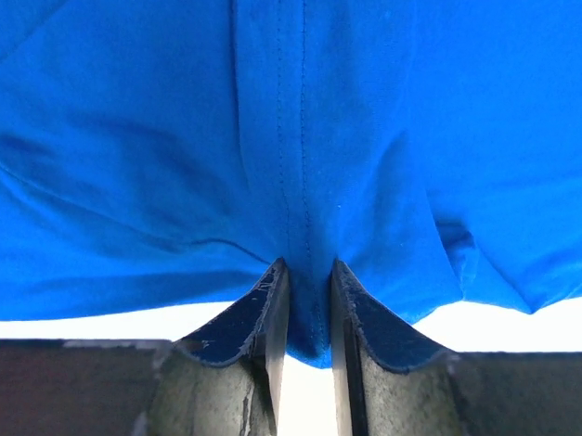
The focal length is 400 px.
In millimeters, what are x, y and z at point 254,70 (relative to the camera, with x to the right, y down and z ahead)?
(-12, -49, 134)

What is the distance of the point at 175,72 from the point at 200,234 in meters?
0.064

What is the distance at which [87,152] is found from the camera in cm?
14.6

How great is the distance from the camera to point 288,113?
14.1 centimetres

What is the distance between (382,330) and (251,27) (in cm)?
10.1

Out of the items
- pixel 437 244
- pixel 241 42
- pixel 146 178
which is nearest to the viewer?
pixel 241 42

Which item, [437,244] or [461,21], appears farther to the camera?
[437,244]

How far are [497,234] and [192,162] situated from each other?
0.159m

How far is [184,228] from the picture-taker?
0.165 meters

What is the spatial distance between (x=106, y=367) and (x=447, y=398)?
28mm

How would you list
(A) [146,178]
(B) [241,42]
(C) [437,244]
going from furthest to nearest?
1. (C) [437,244]
2. (A) [146,178]
3. (B) [241,42]

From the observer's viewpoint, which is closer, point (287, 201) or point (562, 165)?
point (287, 201)

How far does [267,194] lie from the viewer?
0.509 ft

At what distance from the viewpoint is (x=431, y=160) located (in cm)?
17.1

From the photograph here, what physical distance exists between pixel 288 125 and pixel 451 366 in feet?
0.395

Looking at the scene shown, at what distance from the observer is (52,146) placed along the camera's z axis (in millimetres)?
142

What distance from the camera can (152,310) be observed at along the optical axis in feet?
0.625

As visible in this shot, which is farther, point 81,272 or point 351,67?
point 81,272

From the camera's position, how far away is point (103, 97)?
0.138 meters

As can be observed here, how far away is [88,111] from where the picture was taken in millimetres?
139

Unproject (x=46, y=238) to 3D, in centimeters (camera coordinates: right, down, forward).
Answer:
(-9.1, 0.8, 15.5)

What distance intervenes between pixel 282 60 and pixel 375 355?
0.336 ft

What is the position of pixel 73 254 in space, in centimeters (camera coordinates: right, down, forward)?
(-8.5, 1.4, 16.0)
